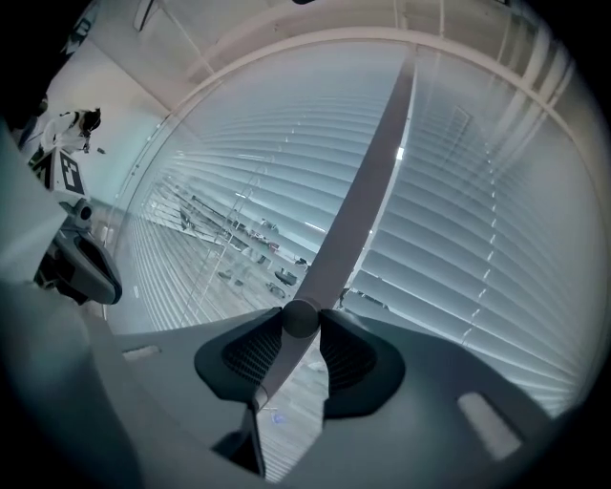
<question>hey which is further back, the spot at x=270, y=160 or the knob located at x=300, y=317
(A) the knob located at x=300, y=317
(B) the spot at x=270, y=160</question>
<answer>B</answer>
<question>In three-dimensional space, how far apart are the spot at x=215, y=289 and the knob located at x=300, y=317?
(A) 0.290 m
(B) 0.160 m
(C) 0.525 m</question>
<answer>B</answer>
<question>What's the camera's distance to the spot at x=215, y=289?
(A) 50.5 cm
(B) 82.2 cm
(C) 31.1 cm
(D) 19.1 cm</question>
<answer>D</answer>
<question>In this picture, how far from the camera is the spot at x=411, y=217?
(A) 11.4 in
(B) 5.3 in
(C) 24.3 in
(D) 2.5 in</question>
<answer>B</answer>
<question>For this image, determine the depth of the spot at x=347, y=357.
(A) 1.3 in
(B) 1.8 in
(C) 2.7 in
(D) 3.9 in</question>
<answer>C</answer>
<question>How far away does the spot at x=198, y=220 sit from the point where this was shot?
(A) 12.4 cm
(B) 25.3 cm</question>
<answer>B</answer>
